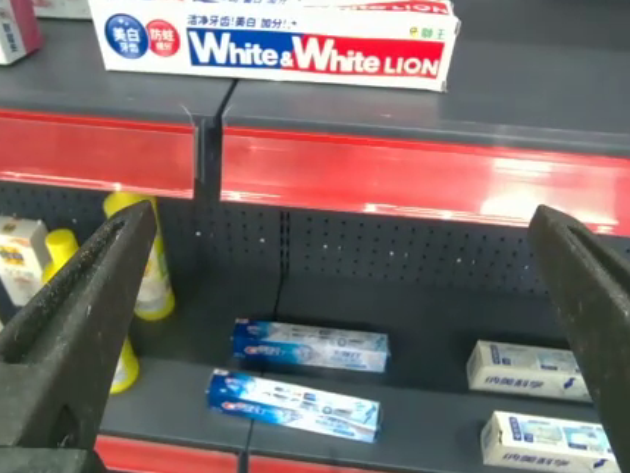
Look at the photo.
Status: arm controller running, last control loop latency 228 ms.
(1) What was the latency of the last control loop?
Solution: The last control loop latency was 228 ms.
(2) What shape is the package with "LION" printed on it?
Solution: A long rectangular box
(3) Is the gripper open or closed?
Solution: The gripper is open, with its two fingers wide apart.
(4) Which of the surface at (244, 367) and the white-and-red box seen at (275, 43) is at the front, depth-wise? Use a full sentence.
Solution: Between the surface at (244, 367) and the white-and-red box seen at (275, 43), the one closer to the camera is the white-and-red box seen at (275, 43).
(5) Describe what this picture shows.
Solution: Two dark gripper fingers reach toward store-style shelves with red front strips, holding toothpaste boxes, other small cartons and yellow containers.
